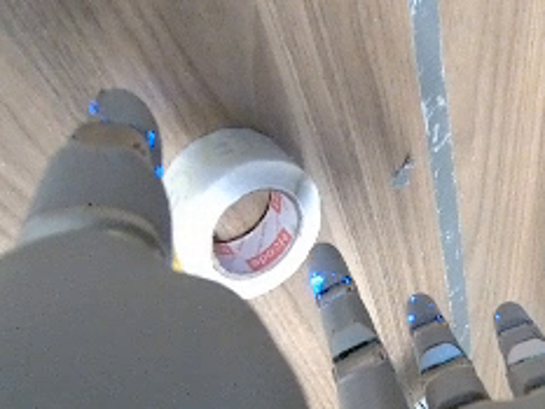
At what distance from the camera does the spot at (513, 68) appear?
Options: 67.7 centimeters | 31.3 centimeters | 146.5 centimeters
31.3 centimeters
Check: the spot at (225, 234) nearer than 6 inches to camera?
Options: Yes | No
No
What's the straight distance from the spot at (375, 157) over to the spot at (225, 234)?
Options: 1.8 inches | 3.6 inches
3.6 inches
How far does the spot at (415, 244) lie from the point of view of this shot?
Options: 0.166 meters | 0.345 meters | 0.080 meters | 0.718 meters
0.345 meters
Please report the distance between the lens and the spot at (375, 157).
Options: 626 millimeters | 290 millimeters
290 millimeters
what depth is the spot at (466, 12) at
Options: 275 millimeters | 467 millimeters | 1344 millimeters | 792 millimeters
275 millimeters
